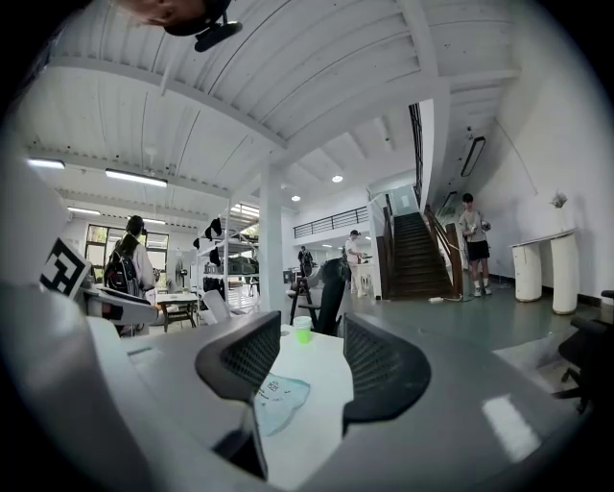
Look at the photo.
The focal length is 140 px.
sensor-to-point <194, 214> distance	12.3 ft
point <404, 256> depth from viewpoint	11.4 ft
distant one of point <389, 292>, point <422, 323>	point <389, 292>
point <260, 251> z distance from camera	6.2 ft
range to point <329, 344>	1.7 ft
